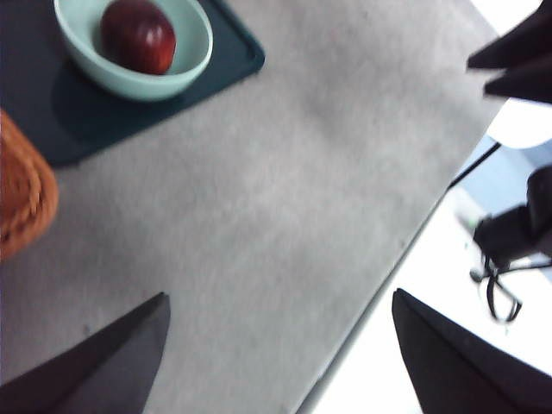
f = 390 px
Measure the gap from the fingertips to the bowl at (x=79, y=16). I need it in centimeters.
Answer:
34 centimetres
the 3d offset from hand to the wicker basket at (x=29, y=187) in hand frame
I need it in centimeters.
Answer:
Left: 15 centimetres, then up: 0 centimetres, then forward: 11 centimetres
